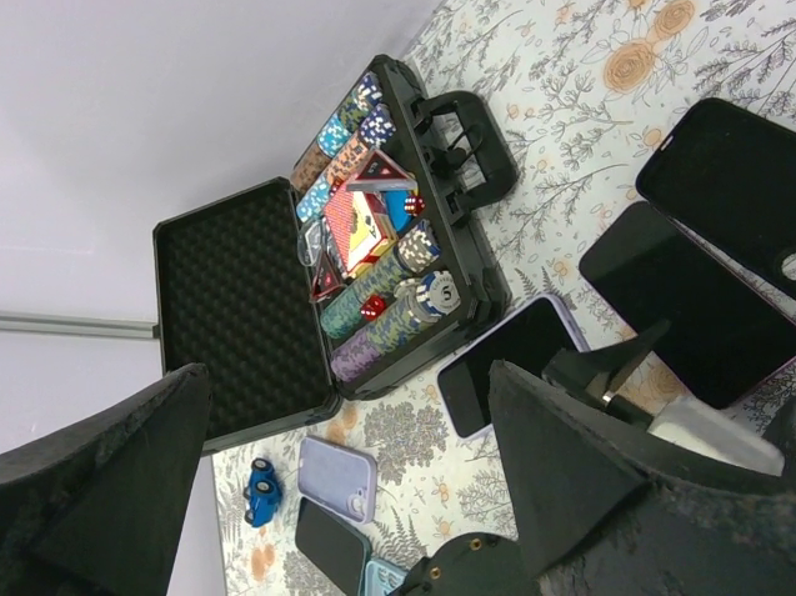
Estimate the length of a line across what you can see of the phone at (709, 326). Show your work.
Real span ≈ 14.3 cm
Opposite edges: (606, 230), (765, 378)
Apparent span = √((765 - 606)² + (378 - 230)²) = 217 px
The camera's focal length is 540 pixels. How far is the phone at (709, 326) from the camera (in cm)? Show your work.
Depth = focal length · real span / apparent span = 540 · 14.3 / 217 = 35.6 cm
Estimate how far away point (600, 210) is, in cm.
42.3
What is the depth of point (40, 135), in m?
0.654
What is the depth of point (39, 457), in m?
0.081
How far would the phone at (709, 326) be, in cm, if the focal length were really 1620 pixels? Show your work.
Depth = focal length · real span / apparent span = 1620 · 14.3 / 217 = 106.8 cm
